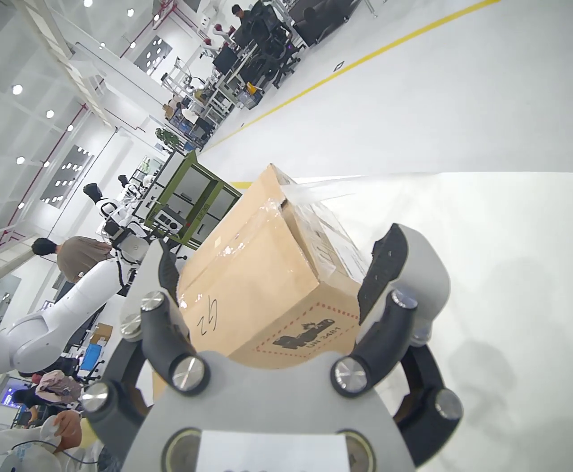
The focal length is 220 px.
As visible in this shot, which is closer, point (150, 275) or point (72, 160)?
point (150, 275)

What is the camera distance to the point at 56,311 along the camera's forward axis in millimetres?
487

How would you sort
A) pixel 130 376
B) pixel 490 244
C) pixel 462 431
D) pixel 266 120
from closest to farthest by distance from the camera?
pixel 130 376 < pixel 462 431 < pixel 490 244 < pixel 266 120

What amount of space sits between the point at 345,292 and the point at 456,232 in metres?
0.18

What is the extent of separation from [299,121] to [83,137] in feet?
18.84

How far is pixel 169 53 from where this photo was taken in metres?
5.09

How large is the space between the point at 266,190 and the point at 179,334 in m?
0.24

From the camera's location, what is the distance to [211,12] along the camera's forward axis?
15.514 ft

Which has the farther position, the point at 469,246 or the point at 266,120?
the point at 266,120

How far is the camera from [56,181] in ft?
15.63

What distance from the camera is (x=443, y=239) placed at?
0.26 m

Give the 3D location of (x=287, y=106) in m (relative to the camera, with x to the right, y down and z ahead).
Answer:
(0.144, -1.597, 2.794)

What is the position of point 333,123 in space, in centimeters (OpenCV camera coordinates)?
(49.0, -89.2, 182.0)

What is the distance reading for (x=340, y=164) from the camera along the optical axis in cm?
150.6

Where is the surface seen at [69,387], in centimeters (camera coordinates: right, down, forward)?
(-271.0, 213.0, 250.6)

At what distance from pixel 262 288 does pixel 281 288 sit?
0.090ft

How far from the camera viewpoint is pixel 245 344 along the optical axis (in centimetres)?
19.8

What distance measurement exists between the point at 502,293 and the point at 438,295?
0.21 meters

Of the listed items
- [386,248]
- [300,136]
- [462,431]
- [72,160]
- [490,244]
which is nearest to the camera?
[386,248]

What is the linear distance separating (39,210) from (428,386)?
7170mm

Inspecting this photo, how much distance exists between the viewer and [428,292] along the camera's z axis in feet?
0.23

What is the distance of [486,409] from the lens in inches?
6.40

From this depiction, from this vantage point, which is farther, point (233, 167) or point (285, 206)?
point (233, 167)
